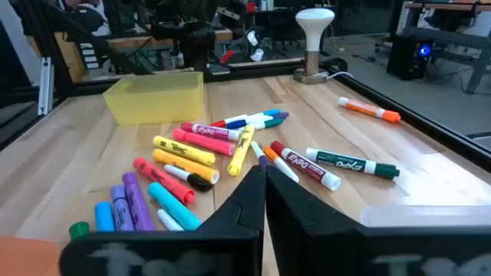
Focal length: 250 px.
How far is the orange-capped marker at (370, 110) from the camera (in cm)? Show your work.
True size ≈ 11.9 cm
Opposite edges: (339, 101), (401, 119)
Apparent size = sqrt((401 - 339)^2 + (119 - 101)^2) = 65 px
Distance from the camera = focal length * true size / apparent size = 250 * 11.9 / 65 = 45.8 cm
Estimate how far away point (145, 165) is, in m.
0.351
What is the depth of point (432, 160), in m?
0.350
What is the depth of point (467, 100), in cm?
253.7
